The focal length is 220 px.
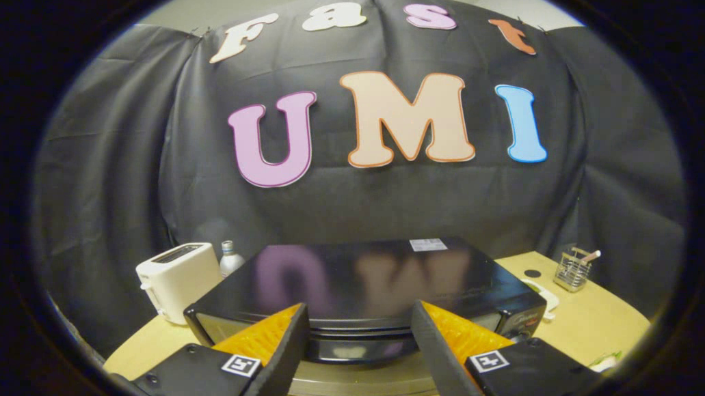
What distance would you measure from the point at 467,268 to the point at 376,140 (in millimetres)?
445

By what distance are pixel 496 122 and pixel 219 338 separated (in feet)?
2.642

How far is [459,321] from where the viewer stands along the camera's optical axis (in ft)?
0.314

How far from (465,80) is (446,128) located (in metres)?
0.214

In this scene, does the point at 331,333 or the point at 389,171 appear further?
the point at 389,171

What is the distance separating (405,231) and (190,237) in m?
0.737

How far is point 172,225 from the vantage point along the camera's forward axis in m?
0.637

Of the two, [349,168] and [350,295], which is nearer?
[350,295]

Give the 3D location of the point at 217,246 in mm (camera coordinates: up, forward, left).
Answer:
(-176, 646, 461)

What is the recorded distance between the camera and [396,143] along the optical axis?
0.564m

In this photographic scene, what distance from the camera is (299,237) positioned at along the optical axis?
0.627 metres

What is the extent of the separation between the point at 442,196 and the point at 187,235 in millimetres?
866

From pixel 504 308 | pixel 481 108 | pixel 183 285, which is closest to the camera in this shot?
pixel 504 308

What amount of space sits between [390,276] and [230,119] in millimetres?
686

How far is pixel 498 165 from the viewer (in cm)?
56.0

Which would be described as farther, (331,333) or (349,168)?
(349,168)

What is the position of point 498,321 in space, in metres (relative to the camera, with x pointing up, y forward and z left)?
(-0.109, 0.122, -0.116)

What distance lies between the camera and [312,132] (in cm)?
57.6

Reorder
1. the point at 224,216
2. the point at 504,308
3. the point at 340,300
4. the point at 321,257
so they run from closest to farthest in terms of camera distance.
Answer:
the point at 504,308 → the point at 340,300 → the point at 321,257 → the point at 224,216

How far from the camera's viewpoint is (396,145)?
1.862 feet

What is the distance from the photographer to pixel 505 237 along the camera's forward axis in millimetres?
588

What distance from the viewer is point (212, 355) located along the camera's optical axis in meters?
0.054

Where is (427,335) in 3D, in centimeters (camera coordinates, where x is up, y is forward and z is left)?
(-8.4, 9.4, -4.0)
